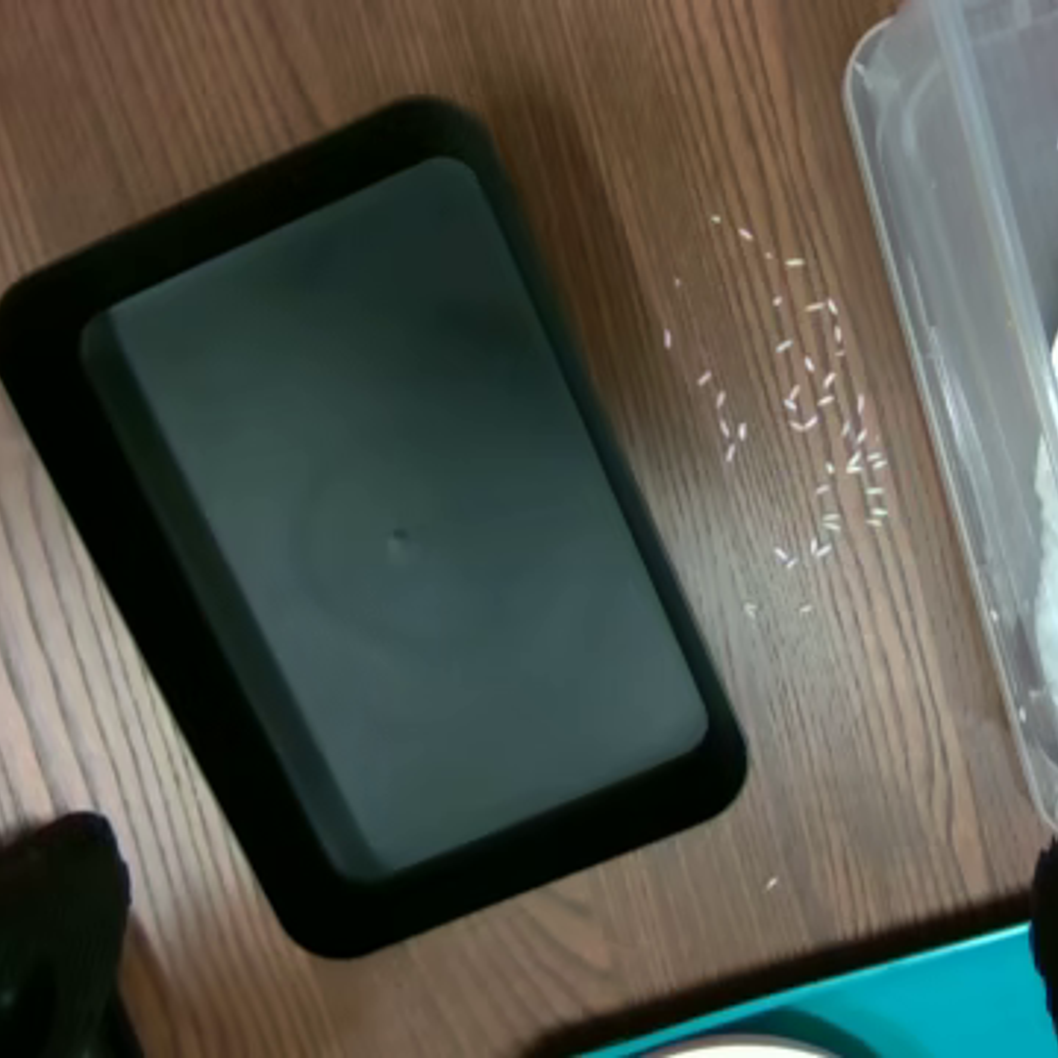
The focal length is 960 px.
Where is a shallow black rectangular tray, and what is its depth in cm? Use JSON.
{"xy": [357, 900], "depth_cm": 38.9}
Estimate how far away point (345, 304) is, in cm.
35.8
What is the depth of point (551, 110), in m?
0.348
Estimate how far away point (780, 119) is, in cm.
34.7
